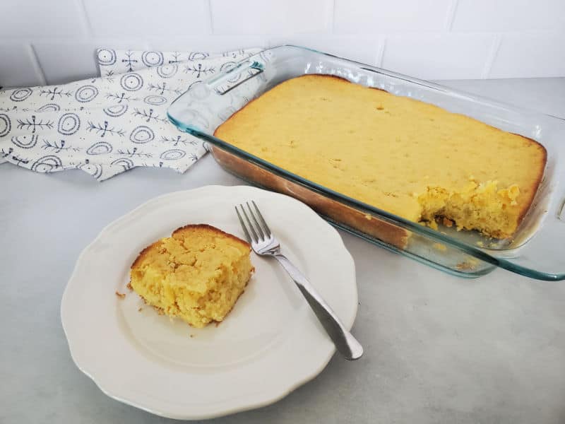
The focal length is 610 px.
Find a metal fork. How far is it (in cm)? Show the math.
Location: (303, 284)
Edge pixels: (236, 206), (358, 357)
Apparent size = sqrt((358 - 236)^2 + (357 - 206)^2) = 194 px
True size ≈ 15.4 cm
Distance from the camera = focal length * true size / apparent size = 610 * 15.4 / 194 = 48.4 cm
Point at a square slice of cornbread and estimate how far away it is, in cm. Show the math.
Location: (193, 273)
Edge pixels: (129, 283), (252, 265)
Apparent size = sqrt((252 - 129)^2 + (283 - 265)^2) = 124 px
True size ≈ 10.2 cm
Distance from the camera = focal length * true size / apparent size = 610 * 10.2 / 124 = 50.2 cm
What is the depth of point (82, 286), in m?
0.498
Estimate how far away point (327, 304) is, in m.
0.474
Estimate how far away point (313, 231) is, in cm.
54.6
